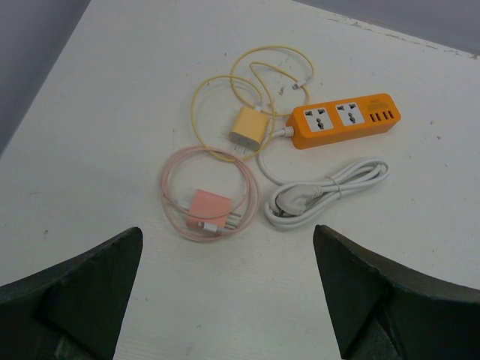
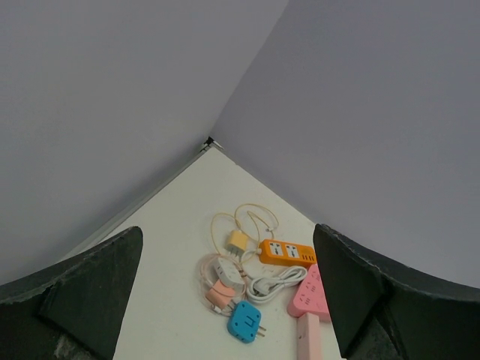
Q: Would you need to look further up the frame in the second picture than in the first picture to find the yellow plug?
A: no
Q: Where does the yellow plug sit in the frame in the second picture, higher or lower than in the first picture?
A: lower
